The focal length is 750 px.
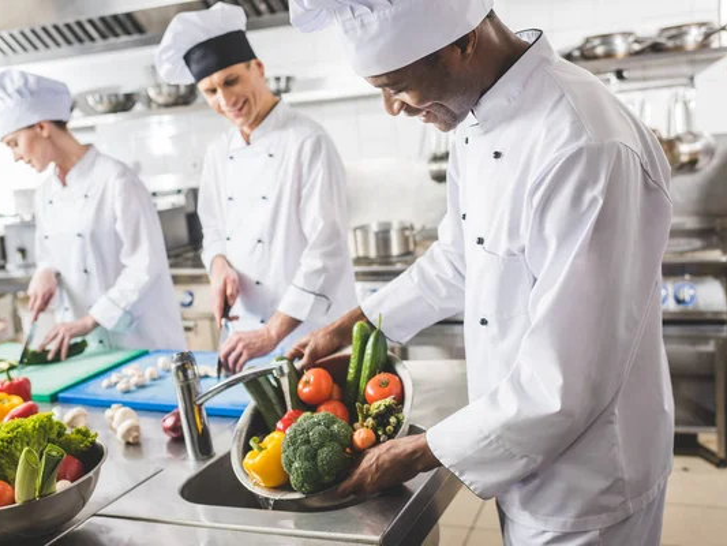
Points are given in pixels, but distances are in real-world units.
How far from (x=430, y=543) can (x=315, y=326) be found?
4.16 ft

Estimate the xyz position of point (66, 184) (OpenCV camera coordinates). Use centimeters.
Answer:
(-123, -36, 306)

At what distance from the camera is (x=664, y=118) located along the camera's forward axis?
3.95 m

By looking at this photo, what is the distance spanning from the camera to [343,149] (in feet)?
14.8

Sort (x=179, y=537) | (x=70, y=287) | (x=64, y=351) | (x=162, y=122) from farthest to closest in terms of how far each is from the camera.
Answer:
1. (x=162, y=122)
2. (x=70, y=287)
3. (x=64, y=351)
4. (x=179, y=537)

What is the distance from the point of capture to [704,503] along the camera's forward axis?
3089 millimetres

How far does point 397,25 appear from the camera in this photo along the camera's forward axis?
119cm

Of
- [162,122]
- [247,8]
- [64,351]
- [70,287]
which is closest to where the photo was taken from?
[64,351]

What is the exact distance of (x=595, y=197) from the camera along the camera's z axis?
113cm

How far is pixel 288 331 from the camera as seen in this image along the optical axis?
239cm

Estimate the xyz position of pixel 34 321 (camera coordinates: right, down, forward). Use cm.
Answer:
(-109, 16, 245)

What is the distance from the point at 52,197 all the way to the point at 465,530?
217 cm

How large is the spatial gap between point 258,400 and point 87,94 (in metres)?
4.02

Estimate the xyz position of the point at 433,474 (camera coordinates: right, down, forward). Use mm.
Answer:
(129, 372, 1381)

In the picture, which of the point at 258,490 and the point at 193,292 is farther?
the point at 193,292

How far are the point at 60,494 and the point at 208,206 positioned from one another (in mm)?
1960

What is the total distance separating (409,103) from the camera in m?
1.28

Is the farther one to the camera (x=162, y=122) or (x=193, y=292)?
(x=162, y=122)

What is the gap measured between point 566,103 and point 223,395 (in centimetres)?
114

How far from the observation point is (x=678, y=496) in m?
3.16

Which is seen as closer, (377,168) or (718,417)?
(718,417)

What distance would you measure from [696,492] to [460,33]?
269 cm

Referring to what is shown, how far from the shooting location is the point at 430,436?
4.10ft
